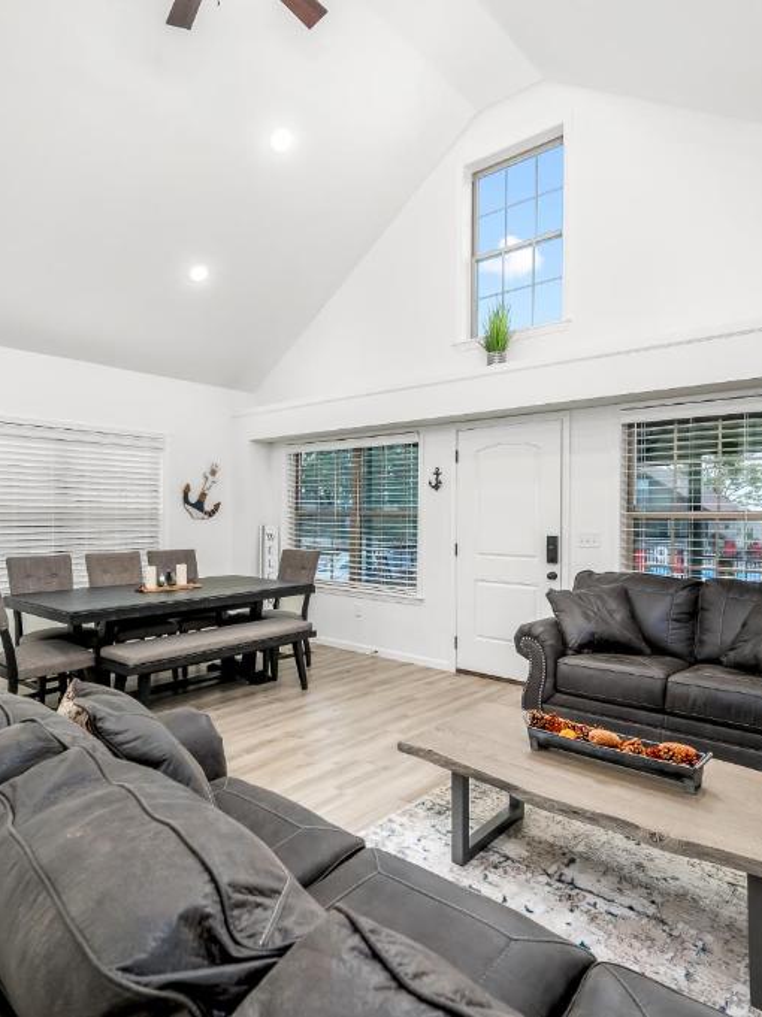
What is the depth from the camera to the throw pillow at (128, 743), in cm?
141.4
